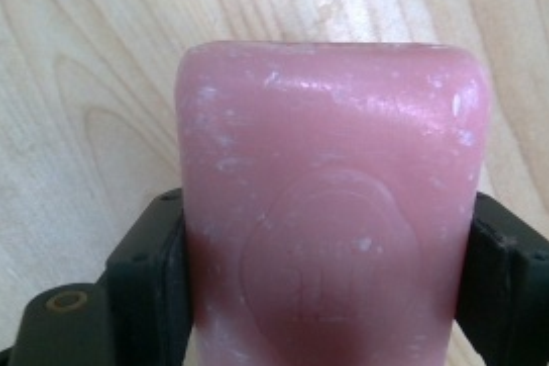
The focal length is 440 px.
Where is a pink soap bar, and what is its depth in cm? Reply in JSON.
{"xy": [332, 130], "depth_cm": 6.2}
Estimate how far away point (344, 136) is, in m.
0.06
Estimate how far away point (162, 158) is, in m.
0.13
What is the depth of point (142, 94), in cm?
12.2
